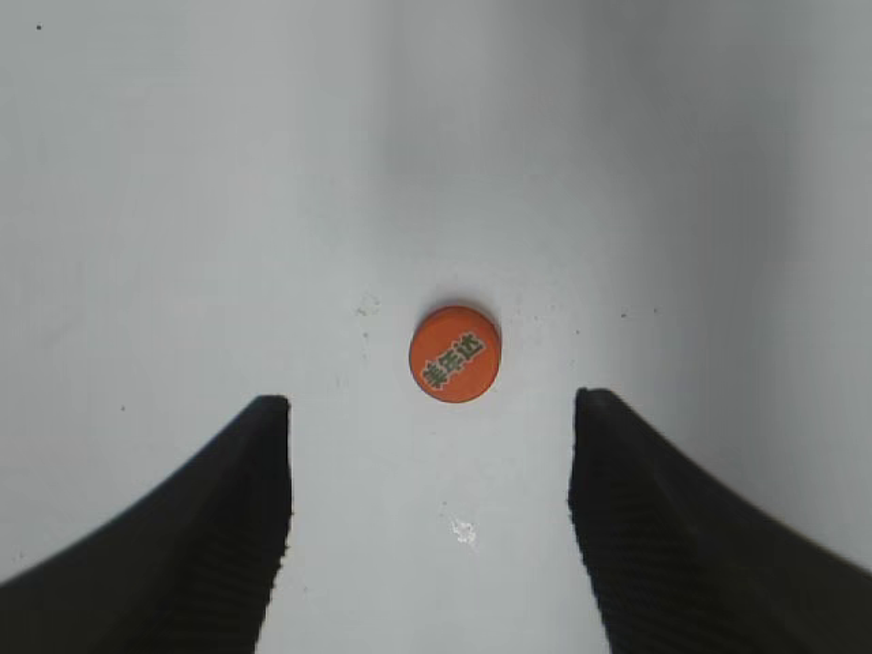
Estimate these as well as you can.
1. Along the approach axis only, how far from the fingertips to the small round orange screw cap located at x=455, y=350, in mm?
69
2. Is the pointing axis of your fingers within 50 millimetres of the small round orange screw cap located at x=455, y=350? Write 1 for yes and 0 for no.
1
